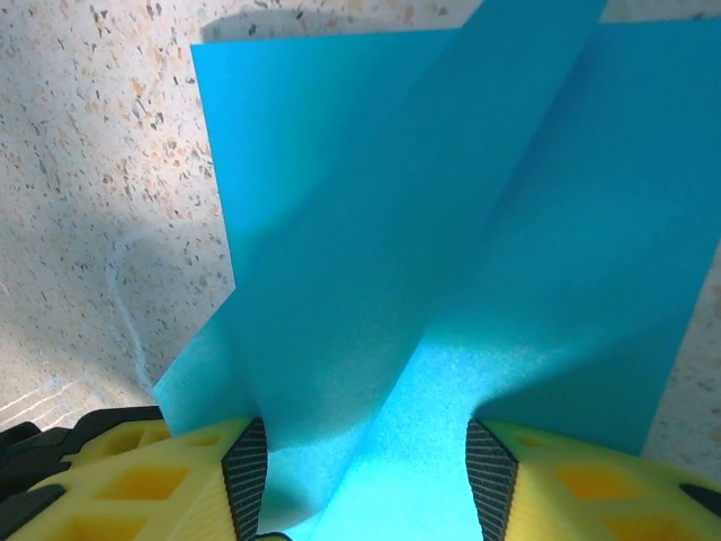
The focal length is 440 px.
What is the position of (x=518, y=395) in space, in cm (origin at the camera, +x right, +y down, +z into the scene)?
(2.8, 2.1, 7.8)

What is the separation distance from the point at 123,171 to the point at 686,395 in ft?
0.469

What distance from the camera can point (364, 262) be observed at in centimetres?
7.8

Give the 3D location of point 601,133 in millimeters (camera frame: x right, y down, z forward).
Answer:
(31, -18, 57)

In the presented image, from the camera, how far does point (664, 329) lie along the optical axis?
63mm

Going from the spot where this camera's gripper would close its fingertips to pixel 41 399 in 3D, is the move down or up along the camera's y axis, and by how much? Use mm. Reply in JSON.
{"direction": "down", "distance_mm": 54}

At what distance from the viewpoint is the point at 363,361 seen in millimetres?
87

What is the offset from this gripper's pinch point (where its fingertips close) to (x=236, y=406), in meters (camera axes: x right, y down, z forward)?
(-0.030, -0.005, 0.006)

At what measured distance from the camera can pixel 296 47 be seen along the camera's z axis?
0.078 m

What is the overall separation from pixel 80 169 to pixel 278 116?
9.4cm

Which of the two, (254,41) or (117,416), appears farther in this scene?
(117,416)

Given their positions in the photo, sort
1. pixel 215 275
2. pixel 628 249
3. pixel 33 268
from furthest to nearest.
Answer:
pixel 33 268
pixel 215 275
pixel 628 249

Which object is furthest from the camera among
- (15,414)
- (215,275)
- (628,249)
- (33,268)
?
(15,414)

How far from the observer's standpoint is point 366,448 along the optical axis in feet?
0.339

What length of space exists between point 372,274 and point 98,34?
96 millimetres

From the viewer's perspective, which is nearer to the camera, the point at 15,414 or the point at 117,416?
the point at 117,416

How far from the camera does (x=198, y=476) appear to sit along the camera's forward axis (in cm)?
6.5

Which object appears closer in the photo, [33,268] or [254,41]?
[254,41]

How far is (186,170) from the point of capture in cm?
11.1

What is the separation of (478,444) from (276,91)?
79 millimetres

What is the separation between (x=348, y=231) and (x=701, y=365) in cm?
5.7

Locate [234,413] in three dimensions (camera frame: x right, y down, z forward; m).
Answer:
(-0.029, 0.031, 0.100)

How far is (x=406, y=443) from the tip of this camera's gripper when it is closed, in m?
0.009

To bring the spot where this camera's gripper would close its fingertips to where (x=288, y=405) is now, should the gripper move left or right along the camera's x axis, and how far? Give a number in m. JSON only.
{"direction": "left", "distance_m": 0.017}

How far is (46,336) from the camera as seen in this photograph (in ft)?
0.791

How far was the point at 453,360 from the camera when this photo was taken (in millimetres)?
82

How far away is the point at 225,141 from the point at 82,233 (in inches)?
3.86
